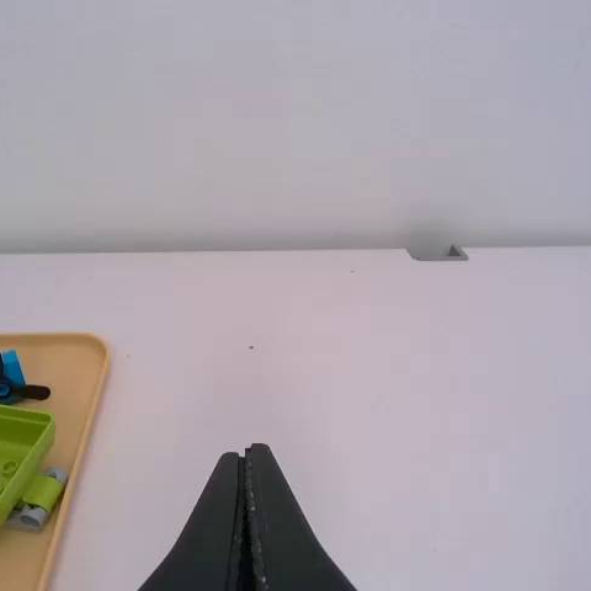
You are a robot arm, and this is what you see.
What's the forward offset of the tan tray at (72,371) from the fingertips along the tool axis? Something like 0.252 m.
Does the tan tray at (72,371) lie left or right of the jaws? The tan tray at (72,371)? left.
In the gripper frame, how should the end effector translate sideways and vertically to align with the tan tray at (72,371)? You'd move 0.138 m left and 0.149 m down.
